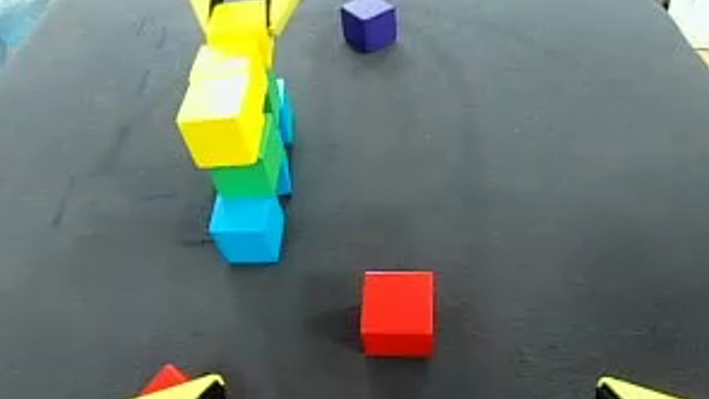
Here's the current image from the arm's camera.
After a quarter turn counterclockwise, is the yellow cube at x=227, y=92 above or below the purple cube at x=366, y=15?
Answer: below
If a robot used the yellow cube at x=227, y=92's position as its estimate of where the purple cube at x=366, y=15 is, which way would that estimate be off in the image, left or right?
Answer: left
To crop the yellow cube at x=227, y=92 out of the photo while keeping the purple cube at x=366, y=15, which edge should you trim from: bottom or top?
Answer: bottom
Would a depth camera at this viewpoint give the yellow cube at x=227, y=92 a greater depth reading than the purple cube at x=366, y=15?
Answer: no
